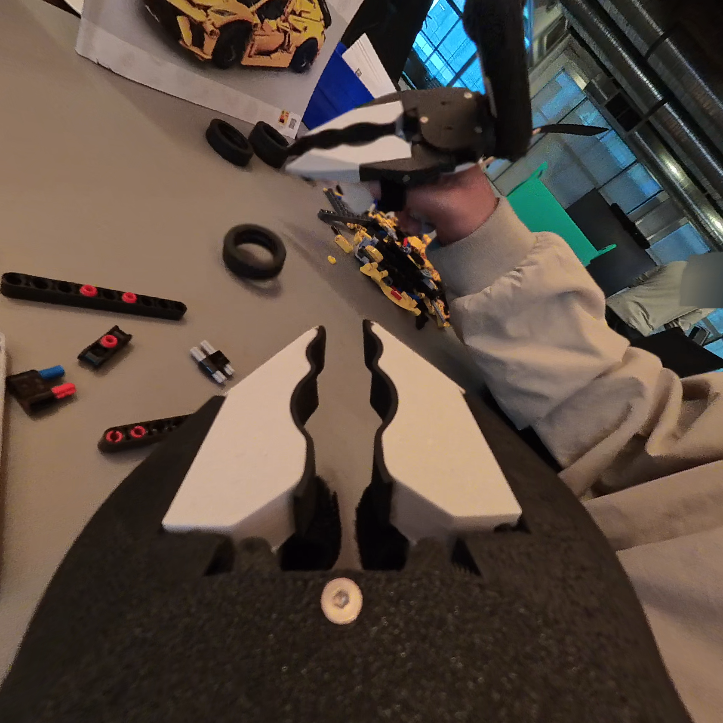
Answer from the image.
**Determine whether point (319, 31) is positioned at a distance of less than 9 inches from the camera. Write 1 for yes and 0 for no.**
0

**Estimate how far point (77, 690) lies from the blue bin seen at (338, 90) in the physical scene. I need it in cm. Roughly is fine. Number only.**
64

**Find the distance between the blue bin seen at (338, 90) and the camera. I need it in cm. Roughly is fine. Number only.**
51

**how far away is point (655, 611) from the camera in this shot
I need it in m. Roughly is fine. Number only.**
0.24

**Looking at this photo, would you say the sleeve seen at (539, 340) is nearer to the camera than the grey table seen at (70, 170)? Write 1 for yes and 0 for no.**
0

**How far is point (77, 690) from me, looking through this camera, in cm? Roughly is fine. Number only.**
4

